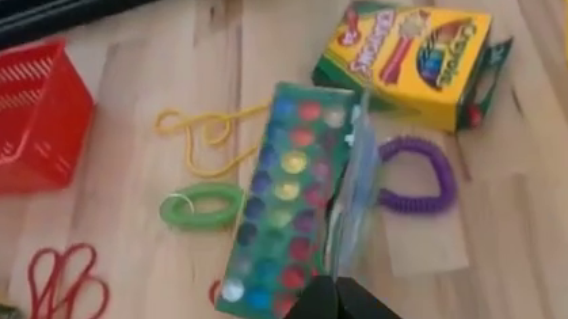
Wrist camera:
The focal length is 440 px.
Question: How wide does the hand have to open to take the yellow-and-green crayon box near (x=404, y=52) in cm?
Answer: 9.9

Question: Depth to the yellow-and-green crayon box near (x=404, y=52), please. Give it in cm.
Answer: 27.5

